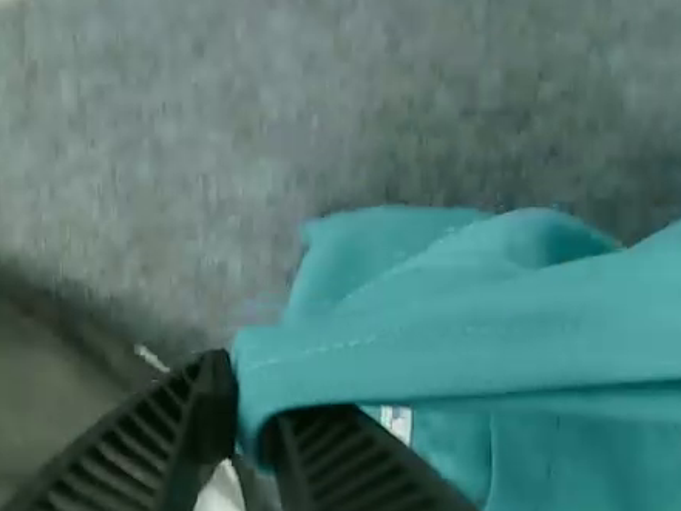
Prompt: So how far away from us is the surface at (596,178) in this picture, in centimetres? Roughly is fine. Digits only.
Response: 25

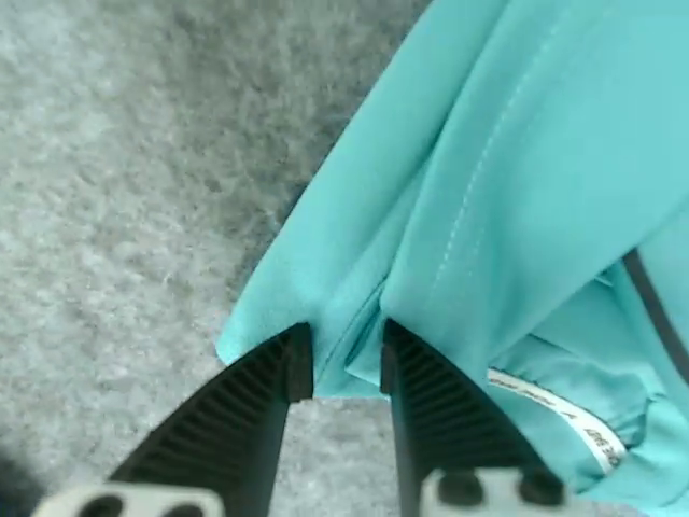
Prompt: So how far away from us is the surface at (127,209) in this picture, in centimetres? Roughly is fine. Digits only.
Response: 12

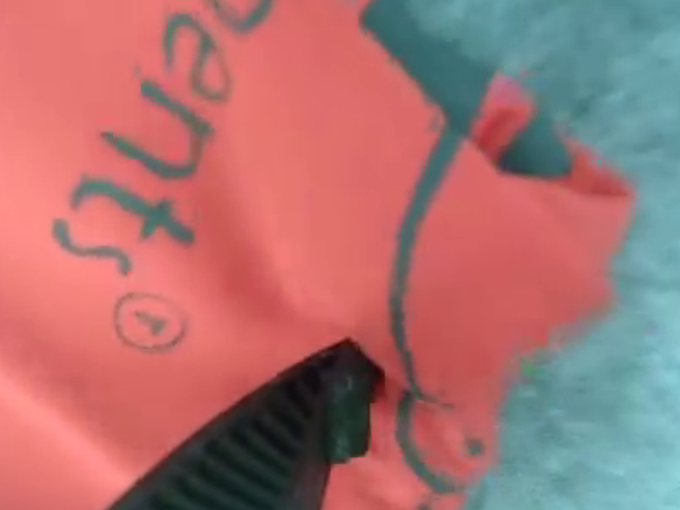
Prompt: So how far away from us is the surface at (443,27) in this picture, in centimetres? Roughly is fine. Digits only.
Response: 12

